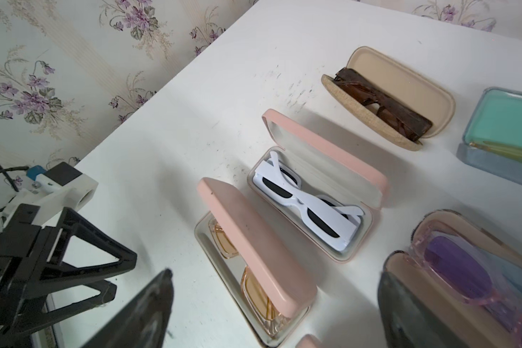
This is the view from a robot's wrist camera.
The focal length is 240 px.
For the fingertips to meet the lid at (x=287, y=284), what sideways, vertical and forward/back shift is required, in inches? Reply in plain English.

The gripper-frame move from the fingertips to the lid at (x=287, y=284) is 0.6 inches right, 4.2 inches down and 3.0 inches forward.

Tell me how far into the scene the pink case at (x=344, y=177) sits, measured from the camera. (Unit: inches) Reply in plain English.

The pink case at (x=344, y=177) is at a depth of 10.5 inches.

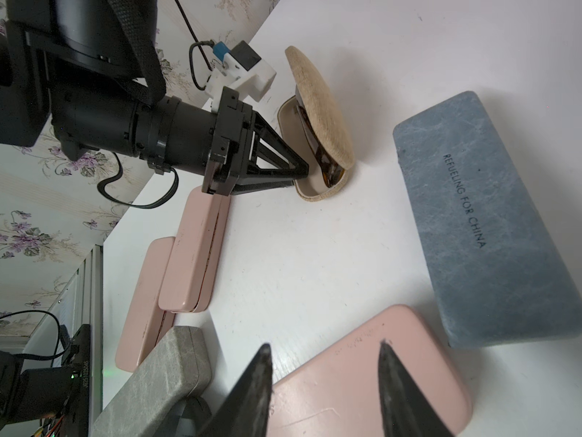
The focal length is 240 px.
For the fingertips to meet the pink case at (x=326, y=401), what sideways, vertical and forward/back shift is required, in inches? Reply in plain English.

The gripper-frame move from the fingertips to the pink case at (x=326, y=401) is 0.2 inches right, 3.5 inches down and 1.3 inches forward.

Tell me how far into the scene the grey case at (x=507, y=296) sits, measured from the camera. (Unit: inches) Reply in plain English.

The grey case at (x=507, y=296) is at a depth of 5.2 inches.

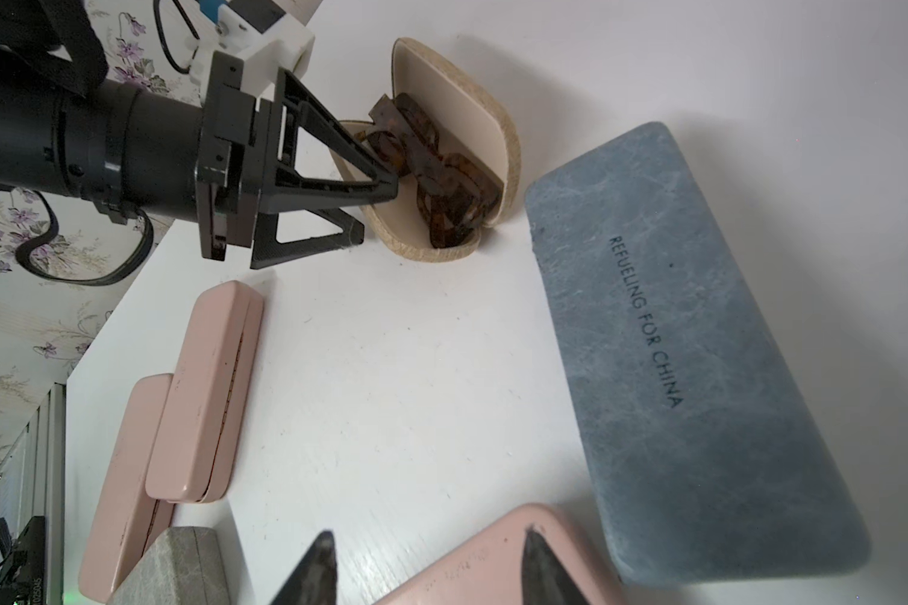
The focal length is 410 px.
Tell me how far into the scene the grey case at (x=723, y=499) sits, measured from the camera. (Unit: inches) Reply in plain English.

The grey case at (x=723, y=499) is at a depth of 4.8 inches.

